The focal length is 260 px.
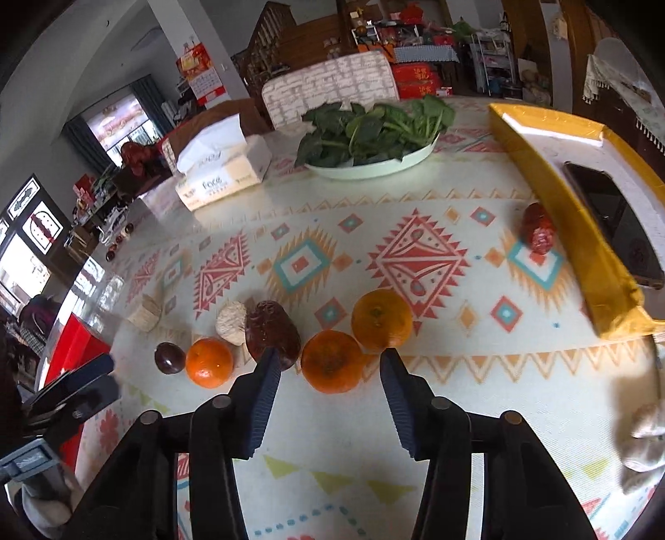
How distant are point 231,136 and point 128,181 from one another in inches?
141.74

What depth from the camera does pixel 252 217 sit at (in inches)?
11.04

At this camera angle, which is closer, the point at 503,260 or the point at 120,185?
the point at 503,260

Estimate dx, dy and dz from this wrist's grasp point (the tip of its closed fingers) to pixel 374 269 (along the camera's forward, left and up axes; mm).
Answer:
(48, -31, 49)

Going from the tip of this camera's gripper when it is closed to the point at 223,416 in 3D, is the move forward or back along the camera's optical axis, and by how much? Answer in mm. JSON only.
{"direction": "back", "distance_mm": 62}

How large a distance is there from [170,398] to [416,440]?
0.19 meters

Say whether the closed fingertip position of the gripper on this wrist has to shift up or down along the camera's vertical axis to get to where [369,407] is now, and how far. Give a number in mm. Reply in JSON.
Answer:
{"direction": "down", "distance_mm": 27}

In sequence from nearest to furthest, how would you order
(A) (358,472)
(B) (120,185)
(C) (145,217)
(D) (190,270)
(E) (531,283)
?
(A) (358,472), (E) (531,283), (D) (190,270), (C) (145,217), (B) (120,185)

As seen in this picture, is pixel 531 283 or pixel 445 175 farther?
pixel 445 175

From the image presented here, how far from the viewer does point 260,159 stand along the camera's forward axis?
33.2 centimetres

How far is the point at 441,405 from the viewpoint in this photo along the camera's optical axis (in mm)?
72

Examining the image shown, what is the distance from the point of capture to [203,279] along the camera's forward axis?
24.1 centimetres

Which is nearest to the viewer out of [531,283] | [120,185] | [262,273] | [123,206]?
[531,283]

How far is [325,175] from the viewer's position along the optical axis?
266 millimetres

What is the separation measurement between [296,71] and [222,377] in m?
0.83

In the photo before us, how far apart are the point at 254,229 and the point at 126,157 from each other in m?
3.77

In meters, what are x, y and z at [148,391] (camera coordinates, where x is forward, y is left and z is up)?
(0.177, 0.166, -0.097)

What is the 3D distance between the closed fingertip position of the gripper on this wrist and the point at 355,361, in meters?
0.01

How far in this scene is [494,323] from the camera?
12.5 centimetres

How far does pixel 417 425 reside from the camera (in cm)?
6.7

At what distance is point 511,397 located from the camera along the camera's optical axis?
3.86 inches

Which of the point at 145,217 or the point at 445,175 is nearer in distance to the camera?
the point at 445,175

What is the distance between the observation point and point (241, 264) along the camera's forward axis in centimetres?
23.2

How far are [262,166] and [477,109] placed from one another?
15.08 inches

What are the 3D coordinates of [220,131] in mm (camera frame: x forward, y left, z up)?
(293, 154, 222)

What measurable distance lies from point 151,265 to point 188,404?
256 millimetres

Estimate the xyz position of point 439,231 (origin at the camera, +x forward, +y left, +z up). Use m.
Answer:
(0.179, -0.084, 0.042)
